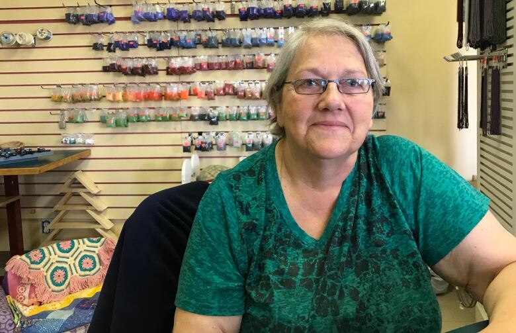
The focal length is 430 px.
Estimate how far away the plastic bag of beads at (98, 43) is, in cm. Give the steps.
Endpoints: (98, 34), (98, 50)
Physical size ≈ 17.0 cm
Apparent size = 50 - 34 = 16 px
Distance from the camera = focal length · physical size / apparent size = 430 · 17.0 / 16 = 456.9 cm
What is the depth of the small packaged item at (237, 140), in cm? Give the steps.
Endpoints: (236, 131), (236, 147)
Physical size ≈ 15.9 cm
Apparent size = 147 - 131 = 16 px
Distance from the camera = focal length · physical size / apparent size = 430 · 15.9 / 16 = 427.3 cm
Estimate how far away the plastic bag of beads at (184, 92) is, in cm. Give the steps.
Endpoints: (184, 83), (184, 99)
Physical size ≈ 15.9 cm
Apparent size = 99 - 83 = 16 px
Distance from the camera = focal length · physical size / apparent size = 430 · 15.9 / 16 = 427.3 cm
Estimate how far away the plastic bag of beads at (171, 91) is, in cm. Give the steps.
Endpoints: (171, 83), (171, 100)
Physical size ≈ 16.7 cm
Apparent size = 100 - 83 = 17 px
Distance from the camera = focal length · physical size / apparent size = 430 · 16.7 / 17 = 422.4 cm
